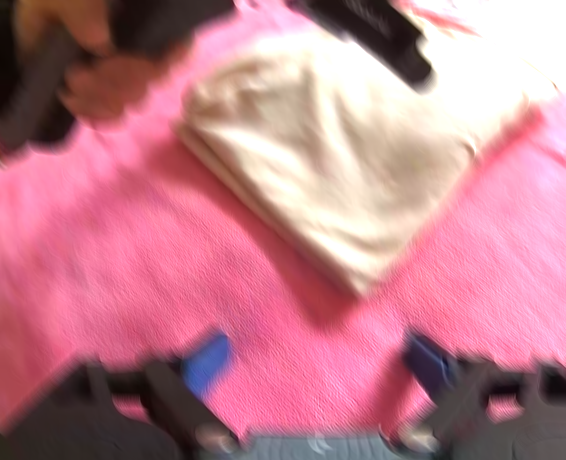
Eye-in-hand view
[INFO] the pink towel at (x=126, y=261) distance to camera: 19 centimetres
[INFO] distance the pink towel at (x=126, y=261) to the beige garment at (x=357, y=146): 16 centimetres
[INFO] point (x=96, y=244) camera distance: 20 centimetres
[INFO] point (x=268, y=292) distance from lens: 17 centimetres
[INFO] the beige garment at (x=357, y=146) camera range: 20 centimetres
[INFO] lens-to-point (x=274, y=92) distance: 24 centimetres
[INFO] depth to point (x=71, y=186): 24 centimetres
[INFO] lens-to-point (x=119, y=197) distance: 22 centimetres
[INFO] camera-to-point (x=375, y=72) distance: 23 centimetres
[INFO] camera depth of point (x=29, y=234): 22 centimetres
